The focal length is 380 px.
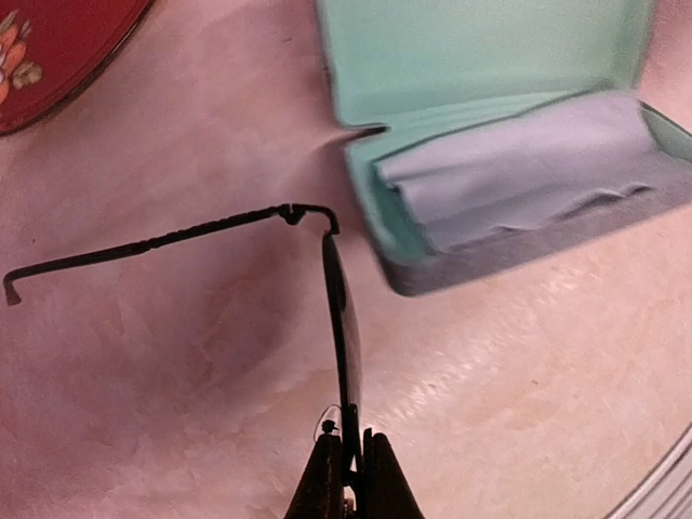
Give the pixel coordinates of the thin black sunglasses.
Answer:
[337,293]

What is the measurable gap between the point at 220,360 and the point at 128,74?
0.137 meters

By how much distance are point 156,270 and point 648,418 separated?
26.9 centimetres

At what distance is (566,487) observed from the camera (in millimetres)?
156

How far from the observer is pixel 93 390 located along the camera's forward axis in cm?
14.2

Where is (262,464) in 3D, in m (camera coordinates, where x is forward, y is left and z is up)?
(0.147, 0.037, -0.088)

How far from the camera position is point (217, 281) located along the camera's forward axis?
0.146m

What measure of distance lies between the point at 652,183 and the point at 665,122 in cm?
6.2

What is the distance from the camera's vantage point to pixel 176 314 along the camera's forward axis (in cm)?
14.5

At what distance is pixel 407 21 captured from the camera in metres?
0.120

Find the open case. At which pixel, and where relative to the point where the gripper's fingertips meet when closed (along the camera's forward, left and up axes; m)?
(508, 231), offset (0.002, -0.042, 0.058)

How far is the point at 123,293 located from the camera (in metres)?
0.144

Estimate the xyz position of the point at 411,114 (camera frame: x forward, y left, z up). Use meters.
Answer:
(0.138, -0.025, 0.056)

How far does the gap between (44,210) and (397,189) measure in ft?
0.528

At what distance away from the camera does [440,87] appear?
5.54 inches

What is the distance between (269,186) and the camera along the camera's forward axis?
148mm
